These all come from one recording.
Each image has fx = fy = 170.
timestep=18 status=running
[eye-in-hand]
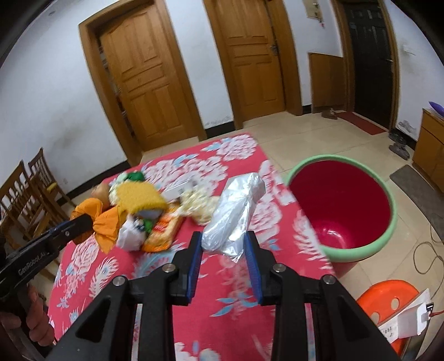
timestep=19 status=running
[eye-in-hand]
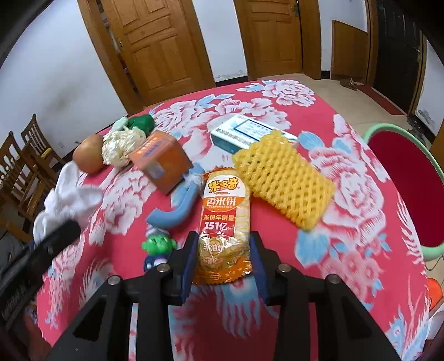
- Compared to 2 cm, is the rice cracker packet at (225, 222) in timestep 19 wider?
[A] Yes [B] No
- A
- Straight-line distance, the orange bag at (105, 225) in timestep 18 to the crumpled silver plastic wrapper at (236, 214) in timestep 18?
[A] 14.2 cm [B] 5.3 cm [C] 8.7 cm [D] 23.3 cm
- A
